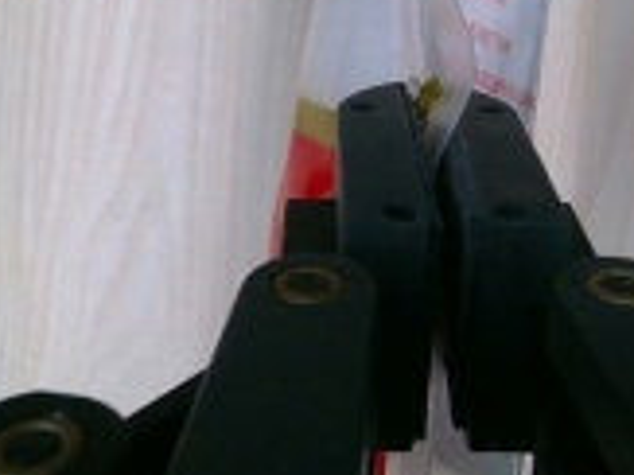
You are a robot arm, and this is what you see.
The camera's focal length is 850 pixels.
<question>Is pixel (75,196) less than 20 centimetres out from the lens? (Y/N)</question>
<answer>N</answer>
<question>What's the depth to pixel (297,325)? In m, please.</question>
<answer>0.071 metres</answer>
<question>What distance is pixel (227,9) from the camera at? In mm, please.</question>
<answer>338 millimetres</answer>
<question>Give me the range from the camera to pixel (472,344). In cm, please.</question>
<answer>8.4 centimetres</answer>
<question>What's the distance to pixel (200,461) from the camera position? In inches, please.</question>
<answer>2.3 inches</answer>
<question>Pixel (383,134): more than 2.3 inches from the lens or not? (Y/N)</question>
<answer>Y</answer>
